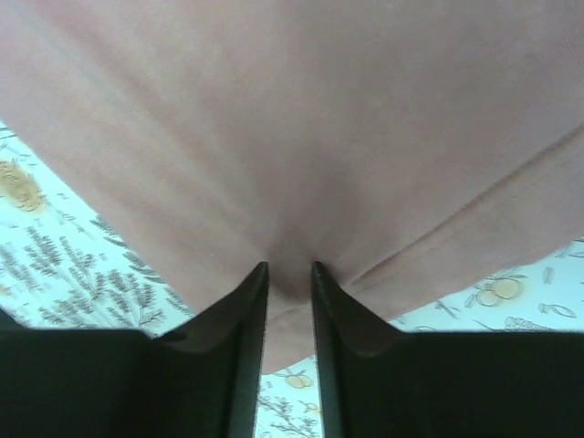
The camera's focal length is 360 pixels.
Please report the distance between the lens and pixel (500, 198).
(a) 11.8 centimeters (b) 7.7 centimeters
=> (a) 11.8 centimeters
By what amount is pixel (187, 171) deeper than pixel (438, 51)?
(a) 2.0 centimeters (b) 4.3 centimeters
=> (b) 4.3 centimeters
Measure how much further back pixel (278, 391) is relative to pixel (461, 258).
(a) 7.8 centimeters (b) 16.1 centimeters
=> (a) 7.8 centimeters
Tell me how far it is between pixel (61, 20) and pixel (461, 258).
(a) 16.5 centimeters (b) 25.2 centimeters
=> (a) 16.5 centimeters
